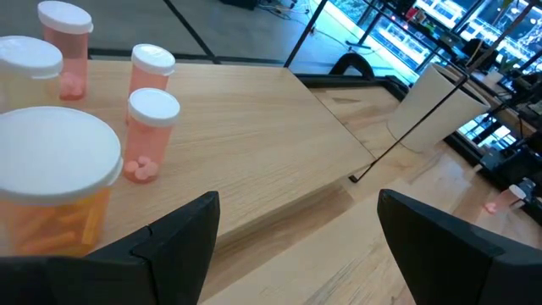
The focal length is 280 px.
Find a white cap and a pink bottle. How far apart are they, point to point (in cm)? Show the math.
White cap: pixel (61, 160), depth ≈ 10.0 cm
Pink bottle: pixel (153, 105), depth ≈ 15.1 cm
Offset in the image plane ≈ 3.2 cm
Depth offset = 15.1 − 10.0 = 5.1 cm
Total distance = √(offset in the image plane² + depth offset²) = √(3.2² + 5.1²) = 6.0 cm
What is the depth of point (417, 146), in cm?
54.9
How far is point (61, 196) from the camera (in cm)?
9.5
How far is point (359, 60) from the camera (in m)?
0.69
